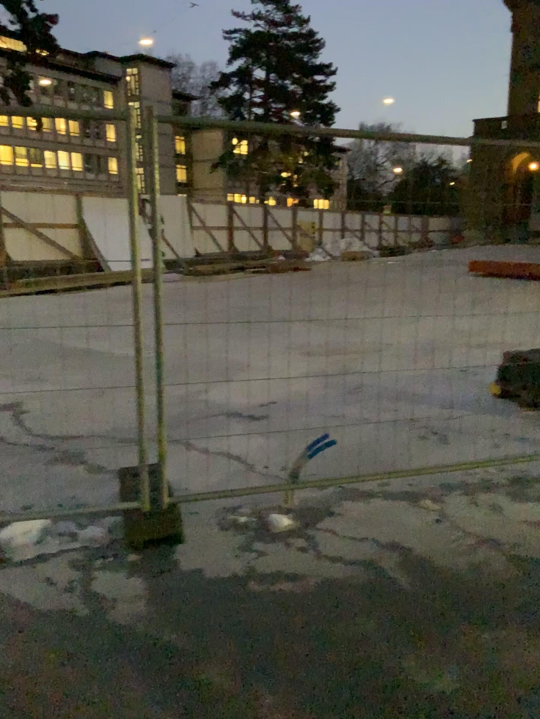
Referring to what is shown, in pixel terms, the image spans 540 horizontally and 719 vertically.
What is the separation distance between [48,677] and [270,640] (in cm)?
78

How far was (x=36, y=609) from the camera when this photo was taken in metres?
2.35

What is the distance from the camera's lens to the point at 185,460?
12.4 feet

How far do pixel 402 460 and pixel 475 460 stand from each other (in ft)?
1.58

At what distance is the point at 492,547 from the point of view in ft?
9.49

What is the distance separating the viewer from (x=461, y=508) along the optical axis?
3275mm

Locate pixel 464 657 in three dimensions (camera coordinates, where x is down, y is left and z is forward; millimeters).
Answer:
(1109, -707, 2156)

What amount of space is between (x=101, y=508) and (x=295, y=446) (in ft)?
4.83

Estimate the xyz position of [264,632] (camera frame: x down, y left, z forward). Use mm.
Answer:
(1071, 17, 2270)

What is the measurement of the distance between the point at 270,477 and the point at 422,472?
96 cm

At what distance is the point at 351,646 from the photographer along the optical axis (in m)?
2.21

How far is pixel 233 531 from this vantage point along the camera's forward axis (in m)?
2.98

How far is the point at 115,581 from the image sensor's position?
8.34 feet

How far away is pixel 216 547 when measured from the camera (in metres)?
2.82

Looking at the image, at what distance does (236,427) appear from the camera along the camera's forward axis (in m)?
4.39

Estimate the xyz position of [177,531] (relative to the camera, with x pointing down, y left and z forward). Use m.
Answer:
(0.89, 0.45, 2.94)

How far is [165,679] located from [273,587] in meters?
0.65
